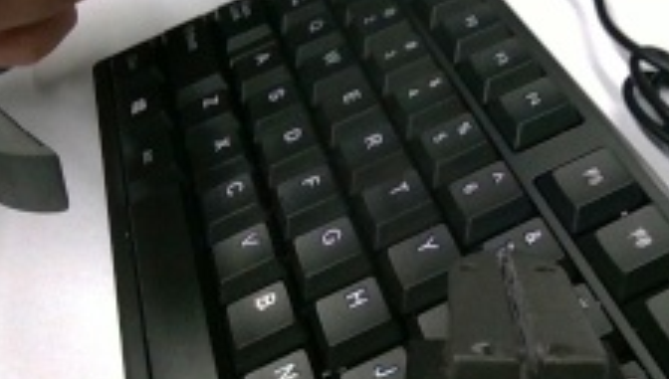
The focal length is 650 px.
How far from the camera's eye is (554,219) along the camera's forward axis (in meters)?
0.14

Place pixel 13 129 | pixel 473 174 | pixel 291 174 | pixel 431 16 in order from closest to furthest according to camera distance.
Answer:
pixel 13 129 → pixel 473 174 → pixel 291 174 → pixel 431 16

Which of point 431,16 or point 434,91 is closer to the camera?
point 434,91

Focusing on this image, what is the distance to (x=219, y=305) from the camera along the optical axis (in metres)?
0.16

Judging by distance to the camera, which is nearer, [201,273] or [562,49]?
[201,273]

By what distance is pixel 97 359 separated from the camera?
0.17m

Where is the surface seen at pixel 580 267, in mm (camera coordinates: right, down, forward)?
(51, 16, 129)

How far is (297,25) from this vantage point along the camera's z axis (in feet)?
0.70

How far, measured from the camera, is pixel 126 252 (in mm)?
178

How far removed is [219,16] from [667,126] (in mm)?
148

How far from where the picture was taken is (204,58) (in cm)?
21.8

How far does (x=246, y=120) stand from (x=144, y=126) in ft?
0.10

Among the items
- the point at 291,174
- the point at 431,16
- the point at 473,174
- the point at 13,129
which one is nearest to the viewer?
the point at 13,129

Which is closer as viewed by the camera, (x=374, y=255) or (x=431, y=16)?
(x=374, y=255)

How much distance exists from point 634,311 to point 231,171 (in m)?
0.11

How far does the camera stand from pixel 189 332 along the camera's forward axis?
0.498ft

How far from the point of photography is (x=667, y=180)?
15.7 centimetres

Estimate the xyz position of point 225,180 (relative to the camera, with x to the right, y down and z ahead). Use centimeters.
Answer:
(-2.8, -0.2, 17.9)

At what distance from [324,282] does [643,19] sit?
0.441ft

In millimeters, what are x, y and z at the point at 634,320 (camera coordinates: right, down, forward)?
(58, 25, 118)

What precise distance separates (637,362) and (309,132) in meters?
0.10

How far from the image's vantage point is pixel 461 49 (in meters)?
0.18
